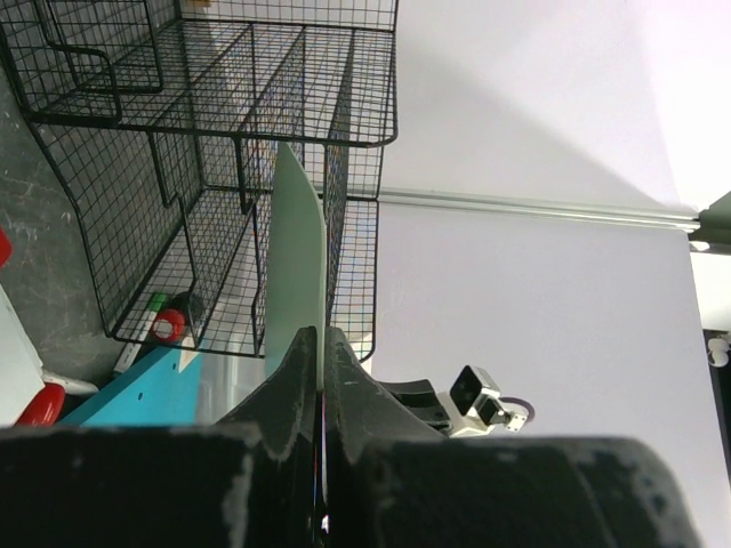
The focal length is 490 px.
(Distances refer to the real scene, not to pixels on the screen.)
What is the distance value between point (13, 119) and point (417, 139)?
710mm

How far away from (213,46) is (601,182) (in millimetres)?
764

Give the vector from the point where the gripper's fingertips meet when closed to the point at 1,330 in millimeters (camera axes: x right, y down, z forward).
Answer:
(-190, 13, 111)

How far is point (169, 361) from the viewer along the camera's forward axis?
0.538m

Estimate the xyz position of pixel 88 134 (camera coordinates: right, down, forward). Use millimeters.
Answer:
(-233, -118, 395)

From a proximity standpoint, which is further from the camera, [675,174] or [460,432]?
[675,174]

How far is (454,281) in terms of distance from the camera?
1.045 m

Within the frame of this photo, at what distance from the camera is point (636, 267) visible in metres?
1.066

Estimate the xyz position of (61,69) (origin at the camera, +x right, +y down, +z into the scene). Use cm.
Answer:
(-22.8, -15.4, 35.0)

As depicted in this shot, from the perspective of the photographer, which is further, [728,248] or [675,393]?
[728,248]

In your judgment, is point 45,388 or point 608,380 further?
point 608,380

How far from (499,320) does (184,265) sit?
0.644 metres

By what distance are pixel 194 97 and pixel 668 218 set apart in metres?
0.985

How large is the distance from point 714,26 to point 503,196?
0.464m

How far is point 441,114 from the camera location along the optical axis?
84.9 cm

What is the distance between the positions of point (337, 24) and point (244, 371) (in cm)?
50.1

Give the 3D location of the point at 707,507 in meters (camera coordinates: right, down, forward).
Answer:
(0.605, 0.415, 0.918)

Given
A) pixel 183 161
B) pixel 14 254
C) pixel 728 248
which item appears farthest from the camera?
pixel 728 248

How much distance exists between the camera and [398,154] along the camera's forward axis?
0.963 m

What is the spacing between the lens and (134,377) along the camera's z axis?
46.2 cm

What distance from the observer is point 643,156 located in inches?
36.36

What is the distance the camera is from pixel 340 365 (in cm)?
10.6

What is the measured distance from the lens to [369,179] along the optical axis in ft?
3.423

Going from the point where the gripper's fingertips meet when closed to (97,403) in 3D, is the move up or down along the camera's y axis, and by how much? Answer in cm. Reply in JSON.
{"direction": "down", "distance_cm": 9.2}

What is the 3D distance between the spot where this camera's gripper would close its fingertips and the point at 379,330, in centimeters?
86.5

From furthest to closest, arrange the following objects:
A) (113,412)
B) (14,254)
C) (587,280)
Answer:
(587,280) > (113,412) > (14,254)

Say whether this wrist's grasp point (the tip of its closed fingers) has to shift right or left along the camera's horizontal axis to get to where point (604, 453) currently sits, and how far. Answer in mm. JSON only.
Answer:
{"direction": "right", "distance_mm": 30}
